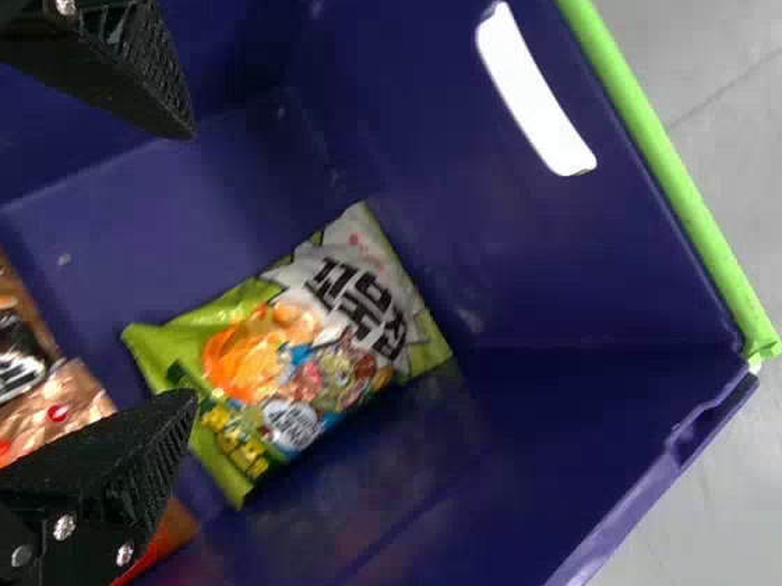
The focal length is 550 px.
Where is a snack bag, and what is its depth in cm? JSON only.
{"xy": [282, 356], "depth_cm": 44.2}
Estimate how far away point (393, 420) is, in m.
0.444
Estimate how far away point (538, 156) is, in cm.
34.0
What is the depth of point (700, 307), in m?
0.301
